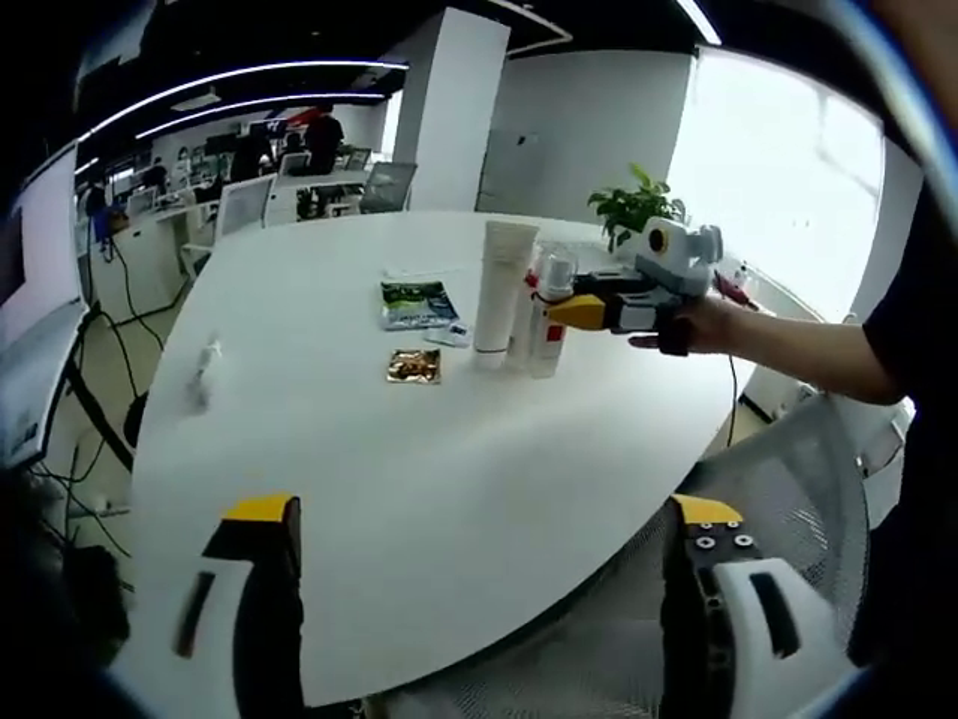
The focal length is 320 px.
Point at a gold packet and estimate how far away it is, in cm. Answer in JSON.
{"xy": [410, 366], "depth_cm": 38.4}
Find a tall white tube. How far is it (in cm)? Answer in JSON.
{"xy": [506, 253], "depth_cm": 31.2}
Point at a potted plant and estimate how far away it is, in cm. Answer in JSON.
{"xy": [626, 210], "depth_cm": 93.2}
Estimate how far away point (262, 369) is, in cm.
33.3
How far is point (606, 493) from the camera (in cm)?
27.9
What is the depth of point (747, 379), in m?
0.520
